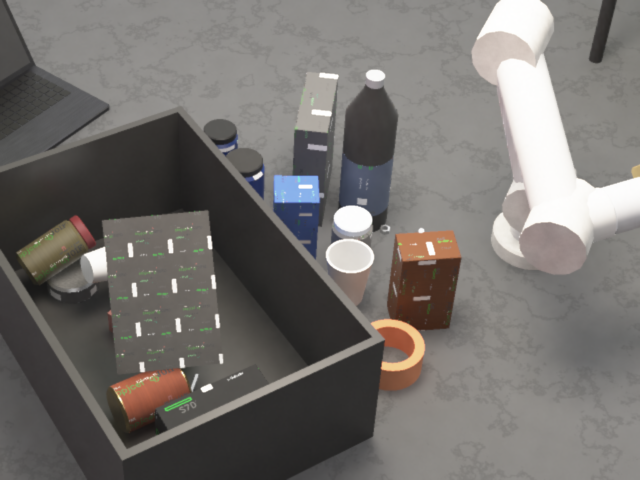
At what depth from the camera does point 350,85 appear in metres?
2.499

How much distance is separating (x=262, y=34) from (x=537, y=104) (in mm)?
901

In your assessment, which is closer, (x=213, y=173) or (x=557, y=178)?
(x=557, y=178)

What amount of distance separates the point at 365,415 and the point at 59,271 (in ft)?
1.846

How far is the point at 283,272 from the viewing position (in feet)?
6.277

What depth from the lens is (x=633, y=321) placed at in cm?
206.6

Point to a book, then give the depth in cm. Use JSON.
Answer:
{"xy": [162, 292], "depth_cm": 183.9}

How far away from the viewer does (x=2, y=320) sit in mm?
1928

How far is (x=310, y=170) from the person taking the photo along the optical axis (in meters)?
2.109

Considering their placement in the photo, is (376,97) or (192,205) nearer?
(376,97)

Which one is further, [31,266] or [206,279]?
[31,266]

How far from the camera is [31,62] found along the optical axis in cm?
247.4

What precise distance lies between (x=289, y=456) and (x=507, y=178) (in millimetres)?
792

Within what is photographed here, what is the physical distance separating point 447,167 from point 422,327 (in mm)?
420

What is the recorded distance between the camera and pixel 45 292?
204.9 cm

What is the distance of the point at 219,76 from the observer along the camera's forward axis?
2.501 metres

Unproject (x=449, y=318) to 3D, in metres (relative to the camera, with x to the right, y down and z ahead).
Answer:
(0.210, 0.127, 2.018)

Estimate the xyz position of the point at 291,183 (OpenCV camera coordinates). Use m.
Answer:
(-0.045, -0.090, 1.973)

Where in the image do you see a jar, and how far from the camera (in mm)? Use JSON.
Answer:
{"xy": [55, 250], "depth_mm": 1984}
